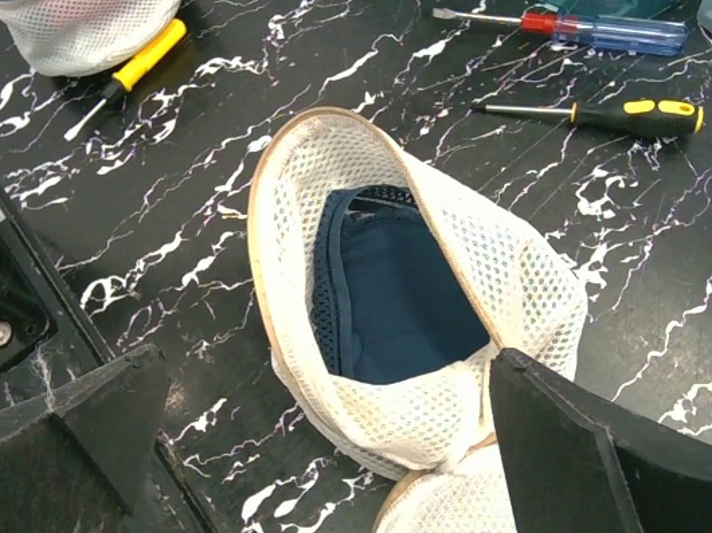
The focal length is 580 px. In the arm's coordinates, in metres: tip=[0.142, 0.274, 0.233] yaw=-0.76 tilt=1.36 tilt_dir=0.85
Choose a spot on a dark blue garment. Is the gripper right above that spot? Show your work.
Dark blue garment: at (395, 324)
Going straight down, the gripper lands at: (403, 481)
Error right in the picture ≈ 0.001 m
Error up in the picture ≈ 0.086 m
Picture right, in the arm's axes = (cos(yaw), sin(yaw)) = (cos(-0.76), sin(-0.76)) = (0.725, -0.689)
Picture up, in the arm's axes = (-sin(yaw), cos(yaw)) = (0.689, 0.725)
Move = error right · picture right + error up · picture up = 0.001 · (0.725, -0.689) + 0.086 · (0.689, 0.725) = (0.060, 0.062) m
Target = tip + move = (0.142, 0.274) + (0.060, 0.062) = (0.202, 0.336) m
Length of the move = √(0.060² + 0.062²) = 0.086 m
Lined up (within 0.02 m)? 0.086 ≥ 0.02, so no
